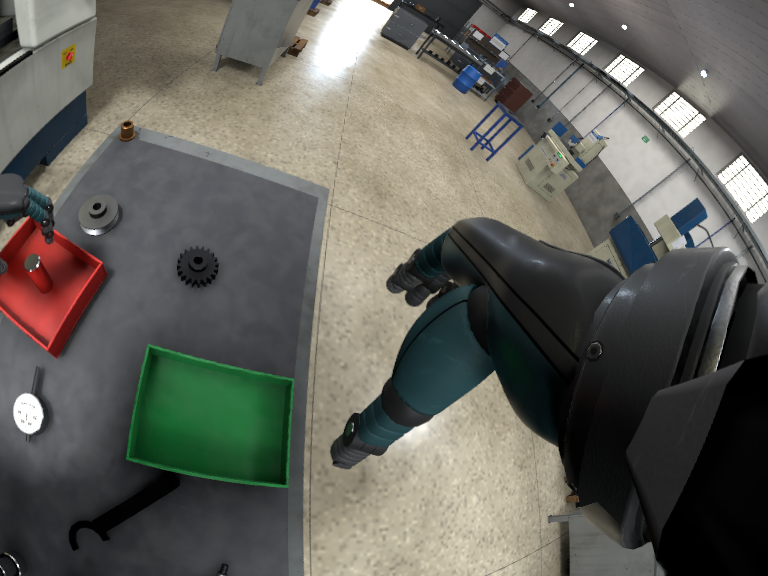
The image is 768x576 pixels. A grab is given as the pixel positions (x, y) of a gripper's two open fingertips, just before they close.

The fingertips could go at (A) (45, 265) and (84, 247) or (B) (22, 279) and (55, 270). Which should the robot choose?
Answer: B

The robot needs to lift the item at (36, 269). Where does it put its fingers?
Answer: [[27, 284], [50, 263]]

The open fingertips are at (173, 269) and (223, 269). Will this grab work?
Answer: Yes

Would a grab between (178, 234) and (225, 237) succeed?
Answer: No

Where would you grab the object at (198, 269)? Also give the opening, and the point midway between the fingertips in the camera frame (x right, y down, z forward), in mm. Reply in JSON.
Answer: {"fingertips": [[172, 266], [223, 269]], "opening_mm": 90, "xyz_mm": [-310, -33, 465]}

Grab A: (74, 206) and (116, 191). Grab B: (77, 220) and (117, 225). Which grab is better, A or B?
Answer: B

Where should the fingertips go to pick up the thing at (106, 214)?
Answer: [[77, 223], [120, 208]]

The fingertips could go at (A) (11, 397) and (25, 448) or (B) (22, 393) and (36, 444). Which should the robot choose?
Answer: B

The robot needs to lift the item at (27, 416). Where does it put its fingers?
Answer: [[11, 414], [56, 409]]

